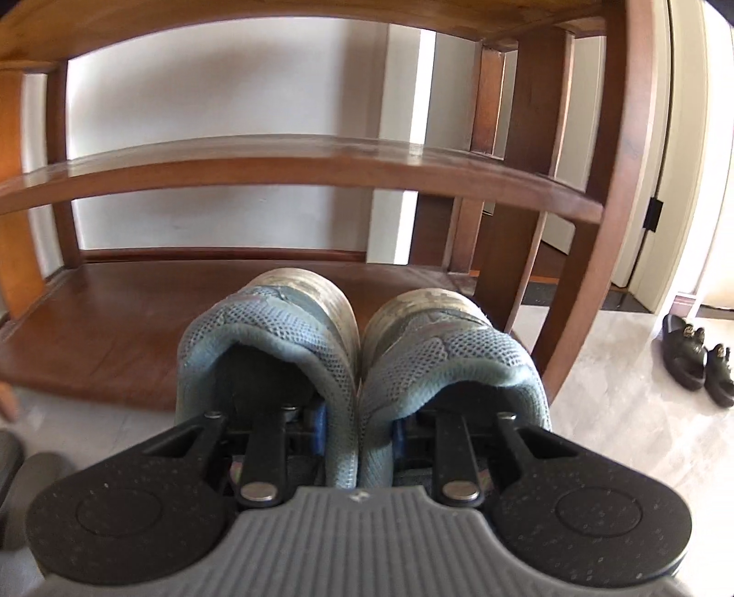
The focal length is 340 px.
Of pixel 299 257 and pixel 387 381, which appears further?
pixel 299 257

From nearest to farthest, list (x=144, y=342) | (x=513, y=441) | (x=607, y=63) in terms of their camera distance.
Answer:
(x=513, y=441), (x=607, y=63), (x=144, y=342)

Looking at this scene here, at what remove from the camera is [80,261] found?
448mm

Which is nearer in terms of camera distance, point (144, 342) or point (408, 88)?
point (144, 342)

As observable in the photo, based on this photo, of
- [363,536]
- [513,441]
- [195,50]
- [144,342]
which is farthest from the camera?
[195,50]

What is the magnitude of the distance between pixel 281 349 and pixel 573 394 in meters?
0.510

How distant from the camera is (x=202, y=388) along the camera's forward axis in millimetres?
96

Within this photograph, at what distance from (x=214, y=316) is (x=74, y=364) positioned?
12.12 inches

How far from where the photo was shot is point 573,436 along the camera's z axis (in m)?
0.370

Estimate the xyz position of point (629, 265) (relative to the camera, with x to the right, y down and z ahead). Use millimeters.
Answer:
(823, -129, 810)

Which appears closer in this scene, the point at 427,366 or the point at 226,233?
the point at 427,366

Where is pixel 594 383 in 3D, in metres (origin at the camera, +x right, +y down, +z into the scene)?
(0.388, 0.125, 0.465)

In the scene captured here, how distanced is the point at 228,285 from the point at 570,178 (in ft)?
3.662

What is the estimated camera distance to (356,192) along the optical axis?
546mm

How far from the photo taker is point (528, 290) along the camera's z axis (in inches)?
28.88

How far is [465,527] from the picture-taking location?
0.047m

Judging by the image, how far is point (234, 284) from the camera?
423 mm

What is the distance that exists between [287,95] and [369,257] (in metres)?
0.305

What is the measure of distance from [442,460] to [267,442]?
4.0 cm

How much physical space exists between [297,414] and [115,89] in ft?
2.162

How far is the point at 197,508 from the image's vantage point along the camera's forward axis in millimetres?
50

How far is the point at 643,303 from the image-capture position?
30.26 inches

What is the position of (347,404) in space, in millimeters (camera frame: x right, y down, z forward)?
(-4, 29, 99)
